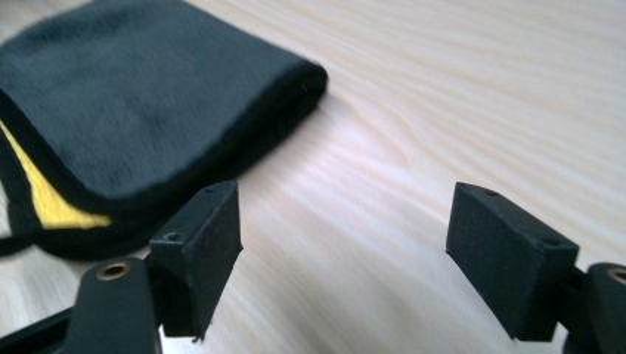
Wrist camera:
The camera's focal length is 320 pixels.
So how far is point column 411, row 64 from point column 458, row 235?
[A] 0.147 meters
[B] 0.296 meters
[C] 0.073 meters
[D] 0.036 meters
[A]
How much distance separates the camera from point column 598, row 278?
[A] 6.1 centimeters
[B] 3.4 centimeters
[A]
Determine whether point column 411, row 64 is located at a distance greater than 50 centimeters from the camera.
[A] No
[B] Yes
[A]
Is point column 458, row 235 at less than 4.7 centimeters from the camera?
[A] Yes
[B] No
[B]
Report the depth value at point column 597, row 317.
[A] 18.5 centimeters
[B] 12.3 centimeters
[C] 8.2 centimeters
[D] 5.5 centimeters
[D]
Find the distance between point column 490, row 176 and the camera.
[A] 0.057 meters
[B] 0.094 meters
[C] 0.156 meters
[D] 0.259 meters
[C]
